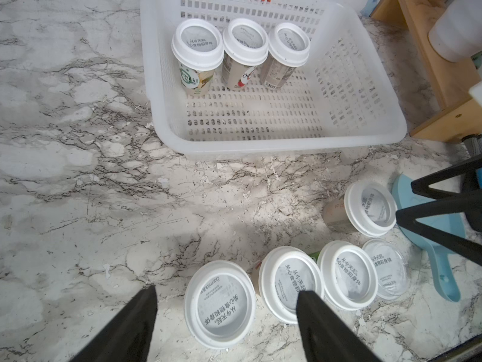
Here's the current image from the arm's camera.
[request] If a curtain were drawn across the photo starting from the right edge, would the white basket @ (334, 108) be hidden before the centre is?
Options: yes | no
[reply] yes
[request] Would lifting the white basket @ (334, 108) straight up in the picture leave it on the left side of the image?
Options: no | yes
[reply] no
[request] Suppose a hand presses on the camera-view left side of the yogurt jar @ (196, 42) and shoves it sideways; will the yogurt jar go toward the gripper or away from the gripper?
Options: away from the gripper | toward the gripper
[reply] toward the gripper
